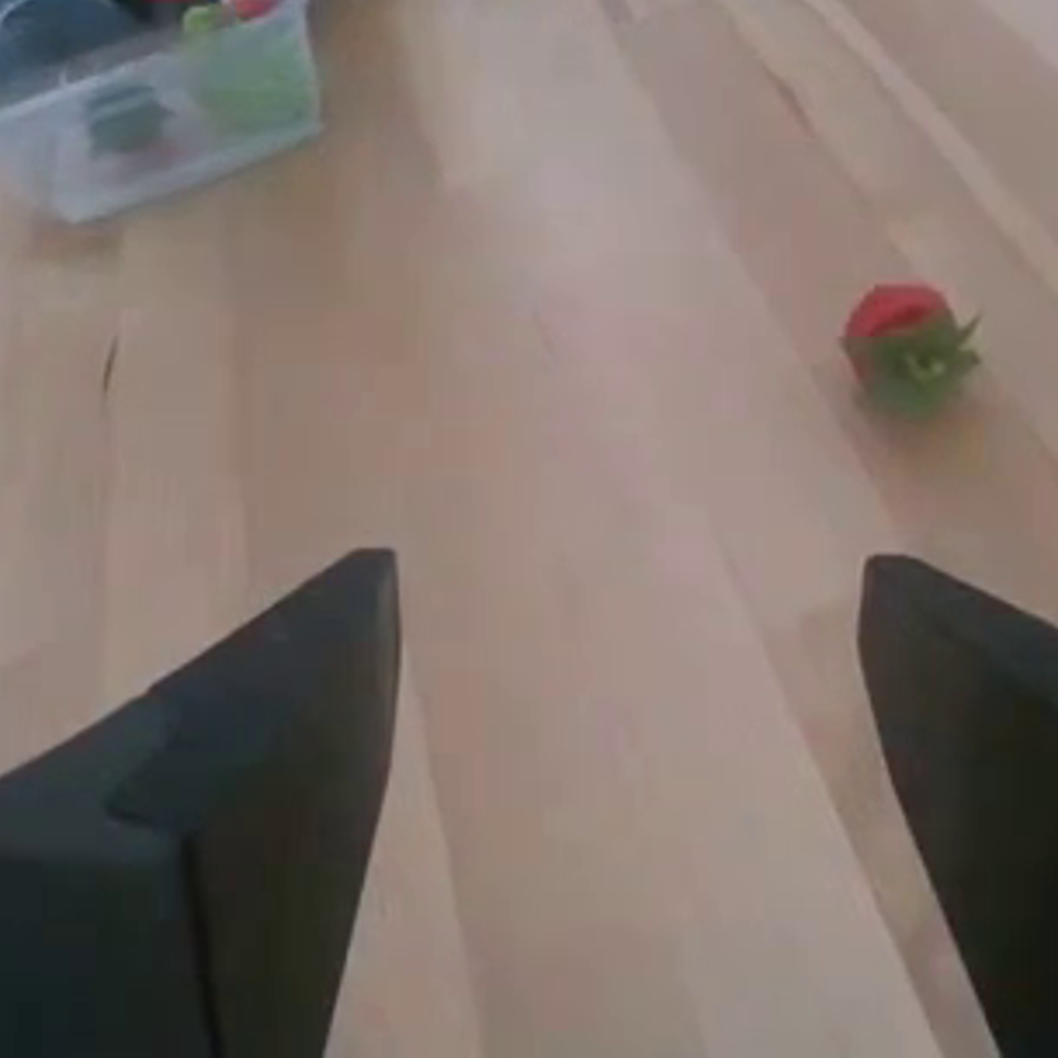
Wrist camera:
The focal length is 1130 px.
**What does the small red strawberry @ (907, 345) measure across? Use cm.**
3.7 cm

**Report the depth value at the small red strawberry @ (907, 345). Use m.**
0.328 m

